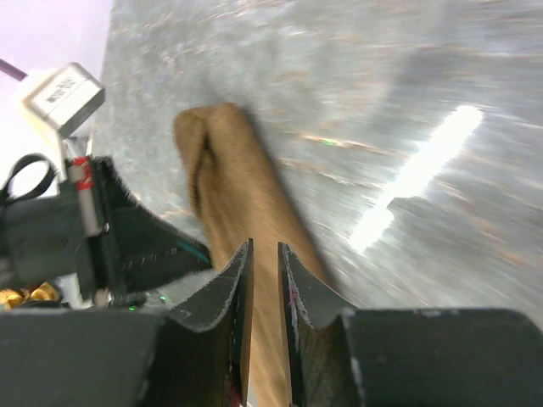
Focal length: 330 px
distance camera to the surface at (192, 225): 31.8 cm
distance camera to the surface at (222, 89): 26.3 cm
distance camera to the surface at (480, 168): 15.1 cm
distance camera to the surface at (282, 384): 23.4 cm
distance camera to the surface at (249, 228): 23.6 cm
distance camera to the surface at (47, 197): 21.5 cm
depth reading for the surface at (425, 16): 15.8 cm
